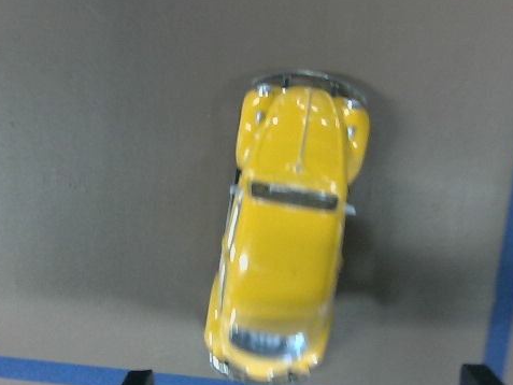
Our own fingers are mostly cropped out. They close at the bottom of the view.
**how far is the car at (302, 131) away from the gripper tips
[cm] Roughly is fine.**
9

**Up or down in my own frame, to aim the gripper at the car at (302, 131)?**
up

